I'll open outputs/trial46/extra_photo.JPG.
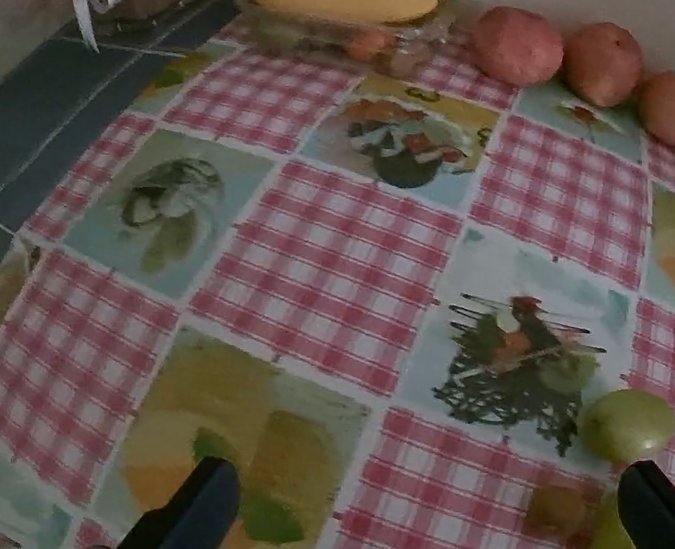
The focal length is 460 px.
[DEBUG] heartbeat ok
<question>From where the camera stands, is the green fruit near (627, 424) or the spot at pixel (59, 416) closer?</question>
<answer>The green fruit near (627, 424).</answer>
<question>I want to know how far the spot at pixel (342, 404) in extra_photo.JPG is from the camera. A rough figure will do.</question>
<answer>22 cm.</answer>
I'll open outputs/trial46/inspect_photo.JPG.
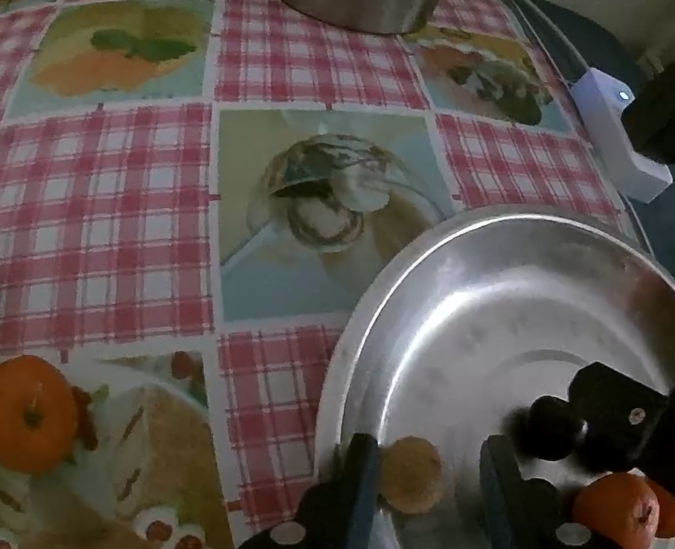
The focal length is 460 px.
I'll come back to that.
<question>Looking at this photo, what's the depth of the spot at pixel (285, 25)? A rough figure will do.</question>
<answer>27 cm.</answer>
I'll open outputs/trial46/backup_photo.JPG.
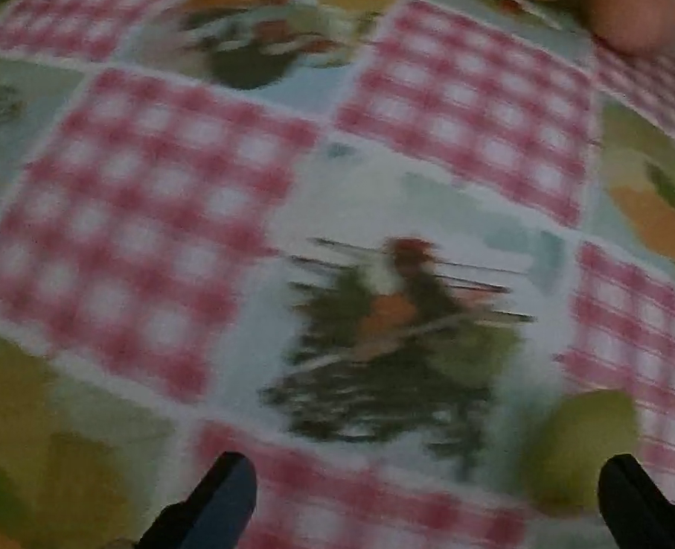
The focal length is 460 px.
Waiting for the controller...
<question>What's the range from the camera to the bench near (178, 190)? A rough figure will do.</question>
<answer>17 cm.</answer>
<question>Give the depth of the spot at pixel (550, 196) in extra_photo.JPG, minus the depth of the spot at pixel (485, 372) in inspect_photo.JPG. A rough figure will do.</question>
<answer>10 cm.</answer>
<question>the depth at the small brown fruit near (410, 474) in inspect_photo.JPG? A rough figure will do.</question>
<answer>14 cm.</answer>
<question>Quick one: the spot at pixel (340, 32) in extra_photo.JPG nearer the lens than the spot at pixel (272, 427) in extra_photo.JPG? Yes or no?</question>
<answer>No.</answer>
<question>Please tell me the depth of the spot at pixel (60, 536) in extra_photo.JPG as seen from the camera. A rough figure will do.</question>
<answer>18 cm.</answer>
